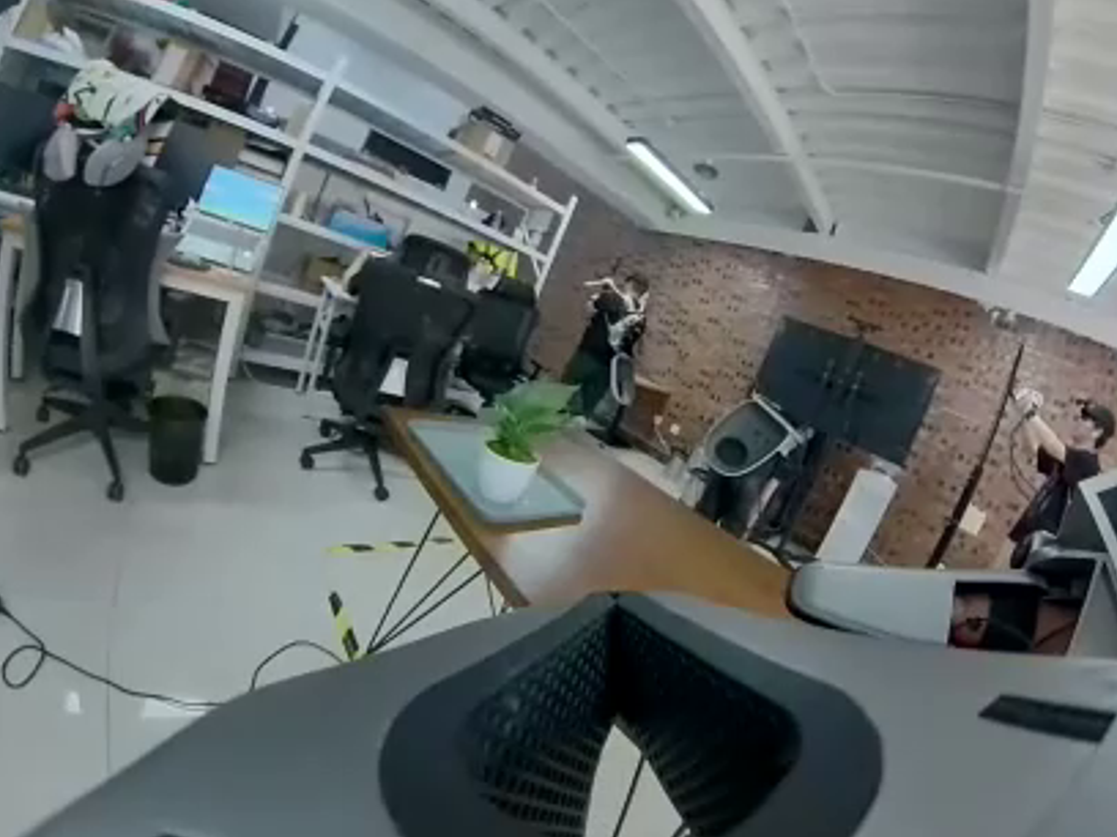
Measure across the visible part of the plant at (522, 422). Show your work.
True span: about 14.6 cm
Edge pixels: (496, 452), (555, 384)
Span in the image = sqrt((555 - 496)^2 + (452 - 384)^2) = 90 px
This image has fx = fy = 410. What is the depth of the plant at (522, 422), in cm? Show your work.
Distance from the camera = focal length * true span / span in the image = 410 * 14.6 / 90 = 66.5 cm
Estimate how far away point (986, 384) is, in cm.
260.4
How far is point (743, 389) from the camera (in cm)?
389.6
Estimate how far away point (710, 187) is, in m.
4.205
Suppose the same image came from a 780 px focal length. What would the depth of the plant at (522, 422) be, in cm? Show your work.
Distance from the camera = focal length * true span / span in the image = 780 * 14.6 / 90 = 126.5 cm
